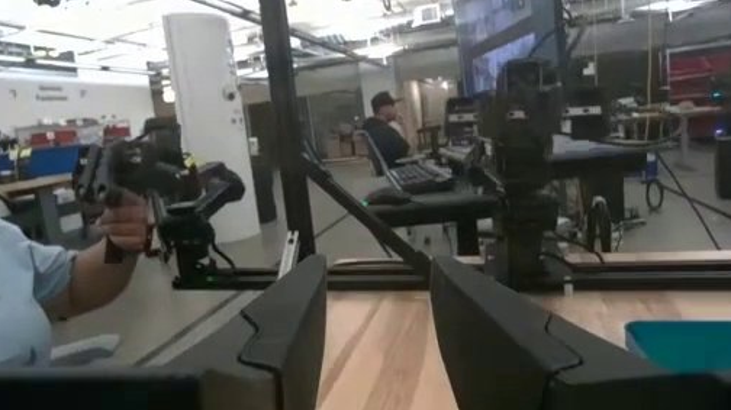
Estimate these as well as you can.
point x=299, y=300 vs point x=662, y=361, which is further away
Of the pair point x=299, y=300 and point x=662, y=361, the one farther out is point x=662, y=361.
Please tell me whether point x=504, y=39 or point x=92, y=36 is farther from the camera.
Depth comparison of point x=504, y=39 and point x=92, y=36: the farther is point x=92, y=36.
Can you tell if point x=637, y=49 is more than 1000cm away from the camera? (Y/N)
N
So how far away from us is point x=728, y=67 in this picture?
Point x=728, y=67 is at a depth of 459cm.
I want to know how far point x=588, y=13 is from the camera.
The distance from the camera to point x=588, y=13 is 457cm.
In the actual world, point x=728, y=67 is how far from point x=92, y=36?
A straight line from point x=728, y=67 to point x=92, y=36 would be 629cm long.
